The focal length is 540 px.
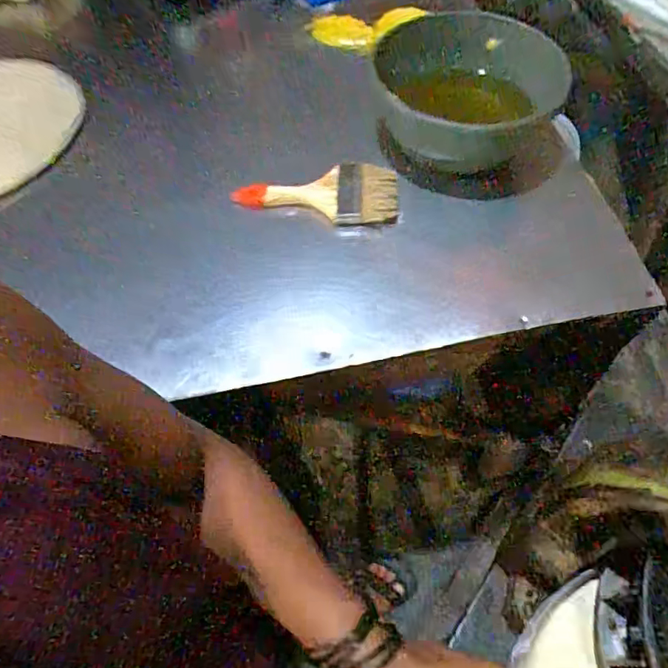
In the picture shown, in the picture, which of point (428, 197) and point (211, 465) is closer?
point (211, 465)

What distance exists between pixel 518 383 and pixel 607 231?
0.296 meters

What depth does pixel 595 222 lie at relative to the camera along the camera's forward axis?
66.8cm

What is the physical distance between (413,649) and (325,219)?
0.498 metres

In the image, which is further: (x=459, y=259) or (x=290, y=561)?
(x=459, y=259)

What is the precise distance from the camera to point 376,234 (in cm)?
70.1

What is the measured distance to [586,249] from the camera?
0.685 metres

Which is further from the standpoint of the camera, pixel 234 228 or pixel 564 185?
pixel 234 228

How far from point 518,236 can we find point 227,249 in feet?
1.262

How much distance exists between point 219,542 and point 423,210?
1.584ft

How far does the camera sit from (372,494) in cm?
45.6

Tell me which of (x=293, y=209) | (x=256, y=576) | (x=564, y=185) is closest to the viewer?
(x=256, y=576)

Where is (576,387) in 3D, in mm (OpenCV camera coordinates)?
(215, 47, 477)

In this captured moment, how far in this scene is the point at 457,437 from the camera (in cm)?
47.8

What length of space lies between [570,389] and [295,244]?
38.5cm

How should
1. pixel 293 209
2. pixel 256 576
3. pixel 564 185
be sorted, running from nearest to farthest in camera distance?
pixel 256 576, pixel 564 185, pixel 293 209

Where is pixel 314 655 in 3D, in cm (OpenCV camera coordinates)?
(-1.5, 24.0, 40.1)

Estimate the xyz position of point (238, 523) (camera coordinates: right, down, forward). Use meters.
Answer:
(-0.075, 0.148, 0.420)

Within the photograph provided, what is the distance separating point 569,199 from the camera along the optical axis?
0.666 meters

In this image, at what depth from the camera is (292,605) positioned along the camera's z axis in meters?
0.413

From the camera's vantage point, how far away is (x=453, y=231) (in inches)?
28.36

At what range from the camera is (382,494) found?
17.93 inches

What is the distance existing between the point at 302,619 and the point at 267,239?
1.529 feet
